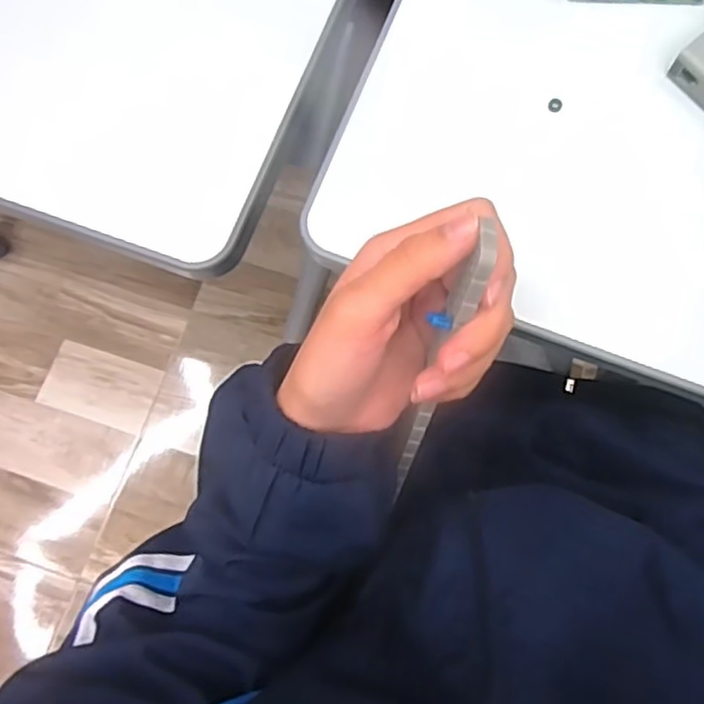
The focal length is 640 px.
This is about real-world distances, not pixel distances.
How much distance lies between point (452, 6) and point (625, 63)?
114 millimetres

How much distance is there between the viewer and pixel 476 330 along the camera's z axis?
0.240 m

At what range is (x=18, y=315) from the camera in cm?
103.7

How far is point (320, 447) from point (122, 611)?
0.548ft

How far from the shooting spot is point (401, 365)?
0.288m

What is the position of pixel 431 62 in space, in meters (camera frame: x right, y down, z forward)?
(0.050, -0.181, 0.377)

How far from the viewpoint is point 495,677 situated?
1.007 ft

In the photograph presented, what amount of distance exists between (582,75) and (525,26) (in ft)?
0.160

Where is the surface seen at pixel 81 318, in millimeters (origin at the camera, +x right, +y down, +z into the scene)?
(-414, -58, 1032)

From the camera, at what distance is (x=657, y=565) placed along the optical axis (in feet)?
0.988

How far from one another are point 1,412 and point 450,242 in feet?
3.116

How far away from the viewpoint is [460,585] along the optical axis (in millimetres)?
332

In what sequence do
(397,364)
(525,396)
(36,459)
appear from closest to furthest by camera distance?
(397,364) → (525,396) → (36,459)

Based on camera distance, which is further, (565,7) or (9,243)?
(9,243)

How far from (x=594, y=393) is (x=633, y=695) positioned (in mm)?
211

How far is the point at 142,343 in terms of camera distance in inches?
40.14

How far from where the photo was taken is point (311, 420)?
27.0 cm

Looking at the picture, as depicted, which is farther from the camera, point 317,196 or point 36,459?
point 36,459

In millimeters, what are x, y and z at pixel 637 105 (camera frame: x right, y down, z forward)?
(173, -149, 357)

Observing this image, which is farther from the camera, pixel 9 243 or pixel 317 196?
pixel 9 243

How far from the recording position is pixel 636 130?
35.7 cm

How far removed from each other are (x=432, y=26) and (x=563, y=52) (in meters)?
0.084

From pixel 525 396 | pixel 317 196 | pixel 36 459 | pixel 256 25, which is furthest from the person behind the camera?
pixel 36 459
